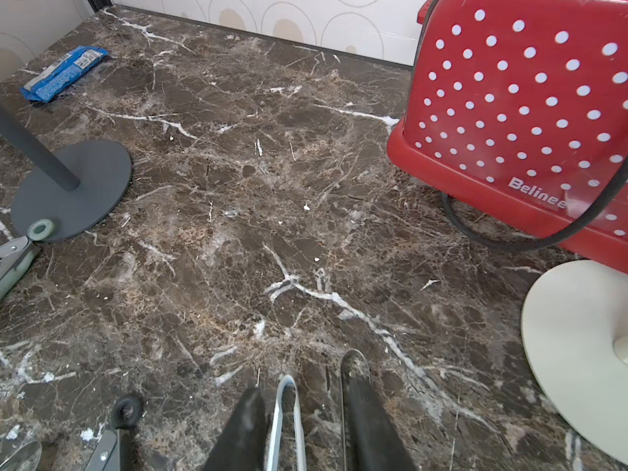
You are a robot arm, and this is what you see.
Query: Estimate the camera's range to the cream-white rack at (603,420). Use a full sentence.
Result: The cream-white rack at (603,420) sits 23.7 cm from the camera.
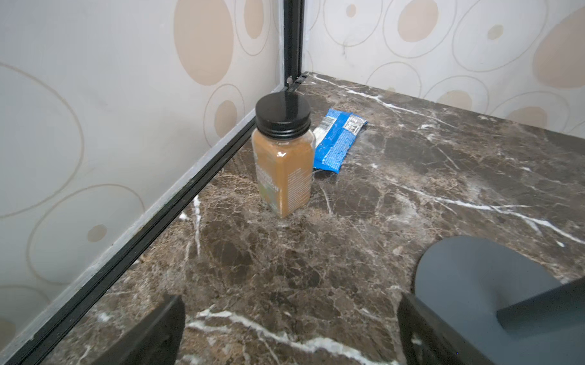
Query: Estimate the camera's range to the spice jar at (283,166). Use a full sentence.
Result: The spice jar at (283,166) sits 17.1 cm from the camera.
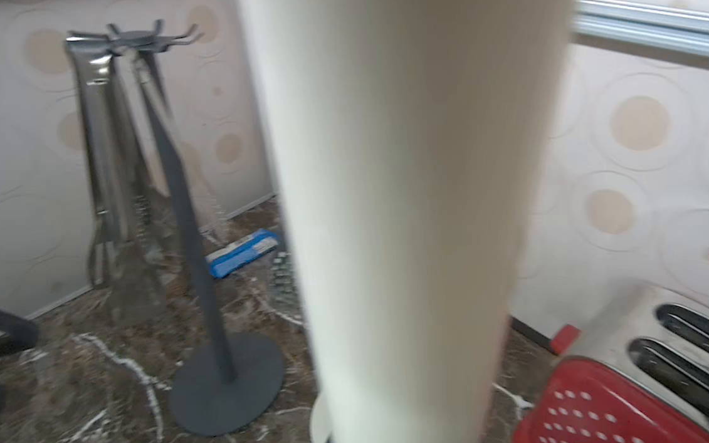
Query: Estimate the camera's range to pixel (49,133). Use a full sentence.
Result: Pixel (49,133) sits 66.8 cm from the camera.
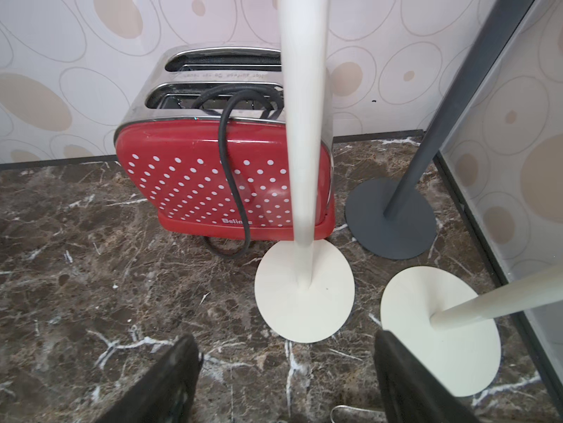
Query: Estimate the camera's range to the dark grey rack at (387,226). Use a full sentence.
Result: The dark grey rack at (387,226) sits 36.5 cm from the camera.
